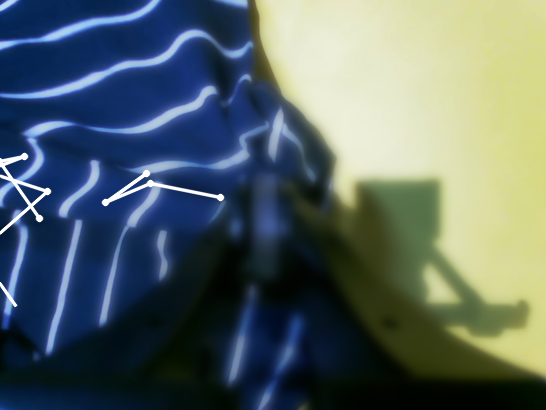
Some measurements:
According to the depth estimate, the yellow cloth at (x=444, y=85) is 17 cm from the camera.
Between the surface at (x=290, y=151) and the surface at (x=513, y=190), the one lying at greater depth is the surface at (x=513, y=190).
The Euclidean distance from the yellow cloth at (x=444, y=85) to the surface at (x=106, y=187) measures 18 cm.
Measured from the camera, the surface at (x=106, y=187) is 15 cm away.
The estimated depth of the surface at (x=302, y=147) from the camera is 14 cm.
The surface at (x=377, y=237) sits 17 cm from the camera.
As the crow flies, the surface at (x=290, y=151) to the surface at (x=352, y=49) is 7 cm.
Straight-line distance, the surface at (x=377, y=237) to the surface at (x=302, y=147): 7 cm.
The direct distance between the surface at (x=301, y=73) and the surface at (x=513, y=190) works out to 13 cm.
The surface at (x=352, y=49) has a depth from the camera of 16 cm.
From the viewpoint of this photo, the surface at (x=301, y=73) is 17 cm away.
